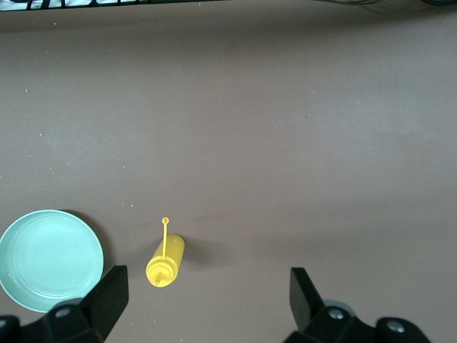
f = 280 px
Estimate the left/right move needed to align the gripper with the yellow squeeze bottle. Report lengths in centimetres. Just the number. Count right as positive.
-8.7
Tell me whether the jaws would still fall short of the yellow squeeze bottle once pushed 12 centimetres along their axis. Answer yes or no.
Yes.
